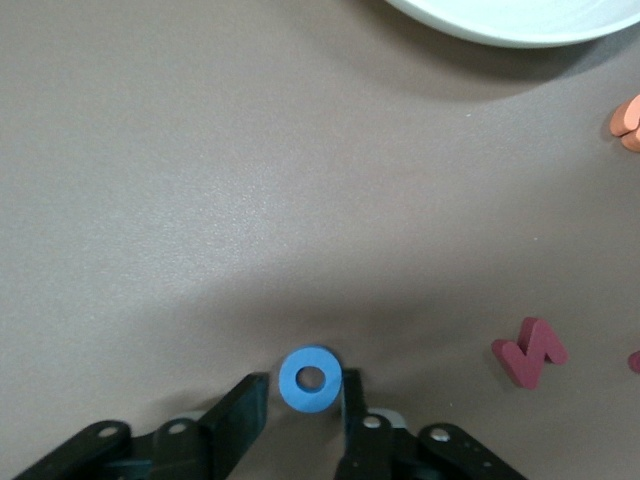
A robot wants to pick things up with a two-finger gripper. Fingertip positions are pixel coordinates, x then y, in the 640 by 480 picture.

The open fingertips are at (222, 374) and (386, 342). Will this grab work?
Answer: No

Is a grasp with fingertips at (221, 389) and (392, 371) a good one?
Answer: No

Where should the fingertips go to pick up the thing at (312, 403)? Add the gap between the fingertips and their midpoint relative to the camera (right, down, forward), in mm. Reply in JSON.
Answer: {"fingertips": [[300, 450], [316, 300]], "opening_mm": 60, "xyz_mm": [-6, 53, 157]}

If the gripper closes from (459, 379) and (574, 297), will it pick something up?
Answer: Yes

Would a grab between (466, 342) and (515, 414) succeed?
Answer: No

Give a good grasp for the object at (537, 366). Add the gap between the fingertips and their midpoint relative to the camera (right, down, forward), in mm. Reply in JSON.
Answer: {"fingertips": [[483, 383], [567, 319]], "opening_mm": 48, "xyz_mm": [89, 46, 168]}

